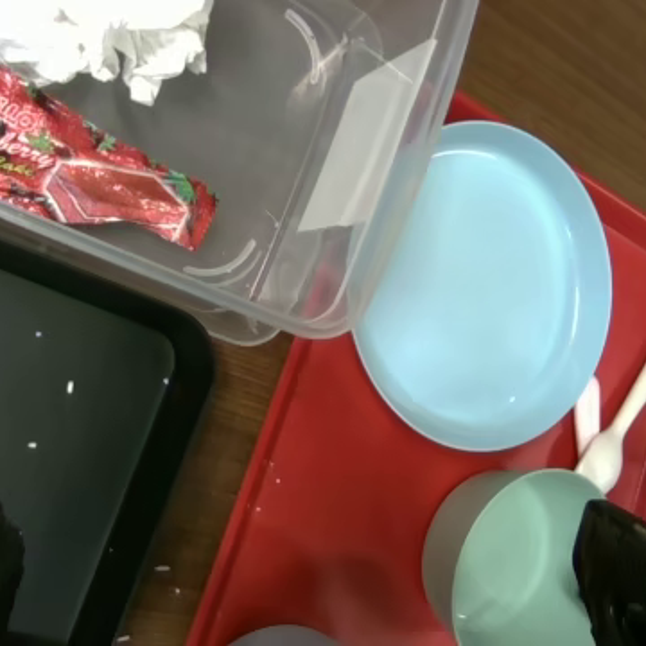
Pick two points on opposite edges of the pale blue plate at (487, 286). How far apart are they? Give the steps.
Actual span ≈ 18.2 cm
Opposite edges: (434, 441), (559, 157)
Span in the image = √((559 − 434)² + (441 − 157)²) = 310 px
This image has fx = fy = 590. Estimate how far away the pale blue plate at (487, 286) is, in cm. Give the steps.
Distance = focal length × actual span ÷ span in the image = 590 × 18.2 ÷ 310 = 34.6 cm
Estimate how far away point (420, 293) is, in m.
0.328
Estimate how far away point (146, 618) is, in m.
0.275
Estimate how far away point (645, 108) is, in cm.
40.4
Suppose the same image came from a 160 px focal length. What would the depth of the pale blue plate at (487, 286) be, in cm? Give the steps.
Distance = focal length × actual span ÷ span in the image = 160 × 18.2 ÷ 310 = 9.4 cm
